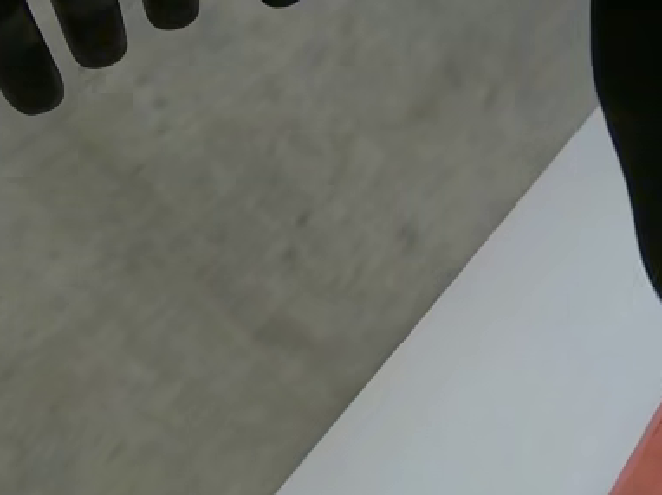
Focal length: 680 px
Work out how much farther point [97, 345] lies from the camera than point [579, 293] does.
A: 4.5 inches B: 2.6 inches
A
Which one is deeper in the image, point [434, 450] or point [163, 158]?
A: point [434, 450] B: point [163, 158]
B
Say which is nearer to the lens: point [395, 385] or point [349, 167].
A: point [395, 385] B: point [349, 167]
A
Tell me how far into the scene point [160, 291] sits, measured from the camera.
A: 13.8 inches B: 25.5 inches C: 4.0 inches D: 7.4 inches
B
